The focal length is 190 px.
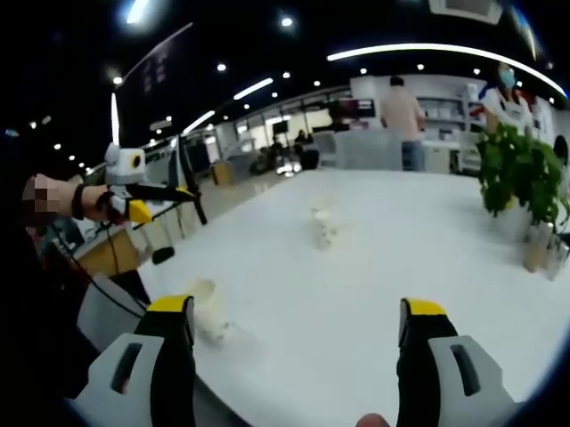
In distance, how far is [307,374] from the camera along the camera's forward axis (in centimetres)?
18.6

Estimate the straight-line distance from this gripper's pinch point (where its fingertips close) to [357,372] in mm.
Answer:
168

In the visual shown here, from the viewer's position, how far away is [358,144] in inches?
43.10

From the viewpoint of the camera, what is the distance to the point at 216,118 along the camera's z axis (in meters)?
5.216

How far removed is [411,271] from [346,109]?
276.2 cm

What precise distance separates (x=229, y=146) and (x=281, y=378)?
628.1cm

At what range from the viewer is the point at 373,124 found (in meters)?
2.719

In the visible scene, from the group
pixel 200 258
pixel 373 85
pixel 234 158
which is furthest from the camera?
pixel 234 158

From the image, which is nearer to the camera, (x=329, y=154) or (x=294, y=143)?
(x=329, y=154)

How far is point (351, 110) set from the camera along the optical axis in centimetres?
258.5

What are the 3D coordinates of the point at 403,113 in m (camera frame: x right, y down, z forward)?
(1.334, -1.265, 1.782)

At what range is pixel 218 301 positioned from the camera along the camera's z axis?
0.226 metres

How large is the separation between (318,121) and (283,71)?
193.8 centimetres

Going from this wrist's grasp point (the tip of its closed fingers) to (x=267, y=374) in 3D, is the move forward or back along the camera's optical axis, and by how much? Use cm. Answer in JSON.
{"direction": "forward", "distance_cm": 6.4}

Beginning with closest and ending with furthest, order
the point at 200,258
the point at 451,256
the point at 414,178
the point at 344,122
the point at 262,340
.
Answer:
the point at 262,340 → the point at 451,256 → the point at 200,258 → the point at 414,178 → the point at 344,122

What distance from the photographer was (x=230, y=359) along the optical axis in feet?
0.706

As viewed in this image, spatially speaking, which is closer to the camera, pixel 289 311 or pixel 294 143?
pixel 289 311

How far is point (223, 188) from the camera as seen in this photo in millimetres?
5149

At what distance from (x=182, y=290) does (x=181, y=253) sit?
0.211 meters

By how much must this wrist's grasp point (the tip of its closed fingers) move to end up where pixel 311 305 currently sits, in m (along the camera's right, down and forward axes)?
(0.017, 0.099, 0.174)

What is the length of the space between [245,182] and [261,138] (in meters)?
1.673

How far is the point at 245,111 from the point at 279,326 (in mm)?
6370

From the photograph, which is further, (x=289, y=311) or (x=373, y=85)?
(x=373, y=85)

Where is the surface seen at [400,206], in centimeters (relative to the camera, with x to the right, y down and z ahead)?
(35.8, -3.3, 57.3)

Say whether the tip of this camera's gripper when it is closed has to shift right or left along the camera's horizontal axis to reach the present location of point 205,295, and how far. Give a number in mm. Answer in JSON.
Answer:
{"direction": "left", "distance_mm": 143}

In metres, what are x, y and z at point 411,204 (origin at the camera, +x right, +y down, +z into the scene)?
(0.409, -0.044, 0.572)

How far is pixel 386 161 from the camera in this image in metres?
1.019
